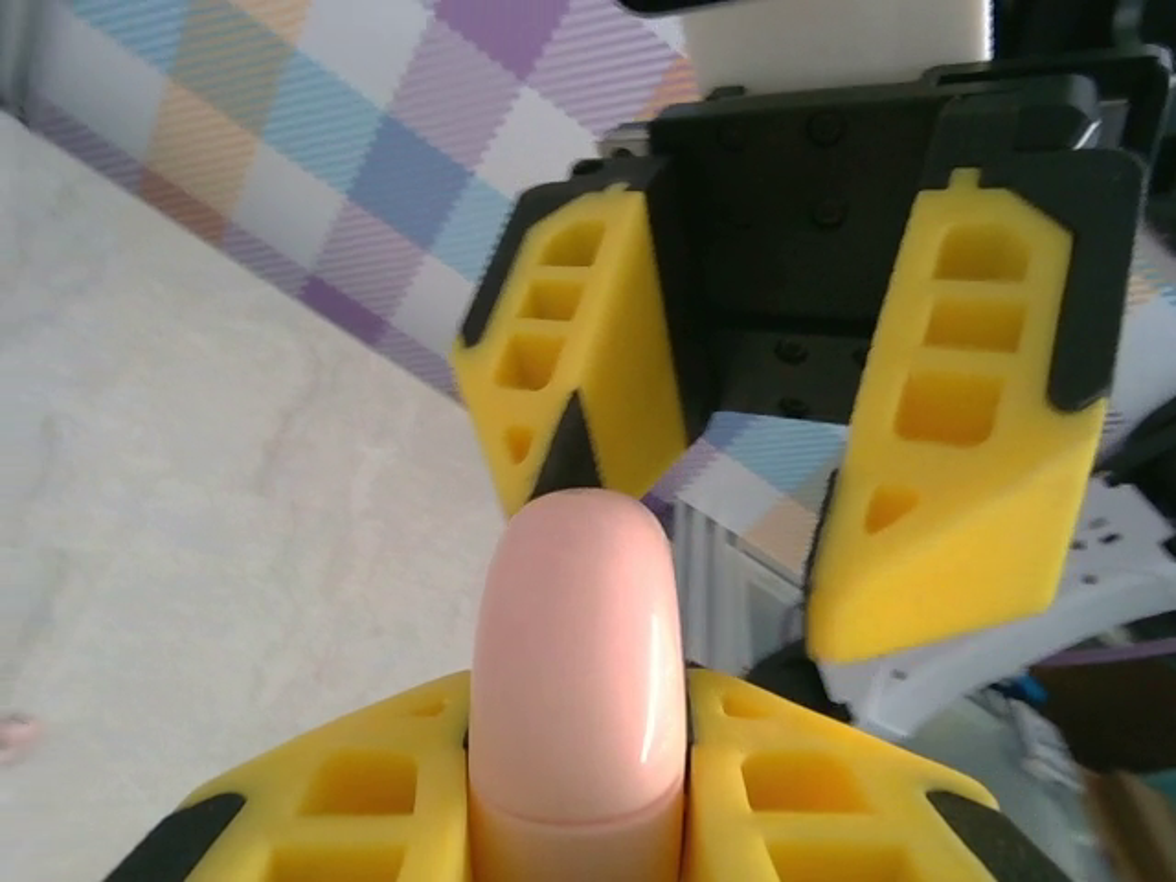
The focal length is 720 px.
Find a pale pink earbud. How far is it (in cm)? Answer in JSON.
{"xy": [577, 680], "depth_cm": 6.0}
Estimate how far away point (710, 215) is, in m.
0.14
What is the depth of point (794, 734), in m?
0.07
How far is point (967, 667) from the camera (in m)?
0.40
